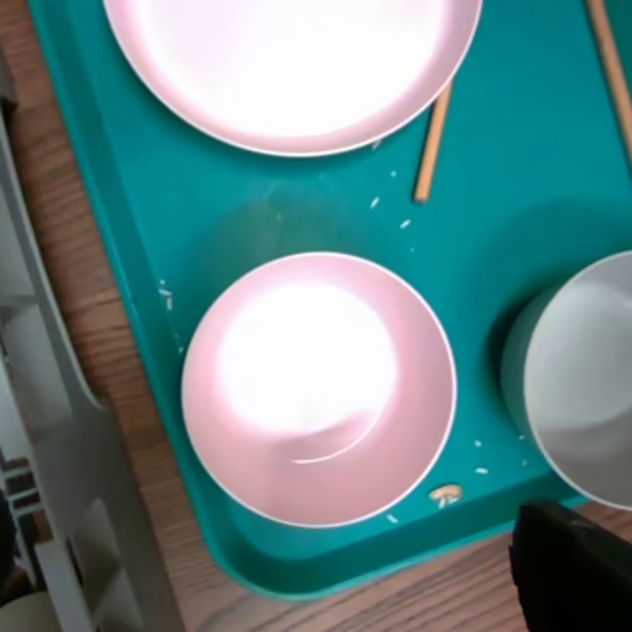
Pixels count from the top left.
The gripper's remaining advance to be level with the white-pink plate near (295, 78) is 24.2 centimeters.
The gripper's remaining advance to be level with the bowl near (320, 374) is 17.8 centimeters.
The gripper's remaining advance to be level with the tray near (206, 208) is 21.3 centimeters.
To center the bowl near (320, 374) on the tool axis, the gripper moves 2.9 centimeters right and 8.2 centimeters down.
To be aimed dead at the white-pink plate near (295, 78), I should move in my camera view up.
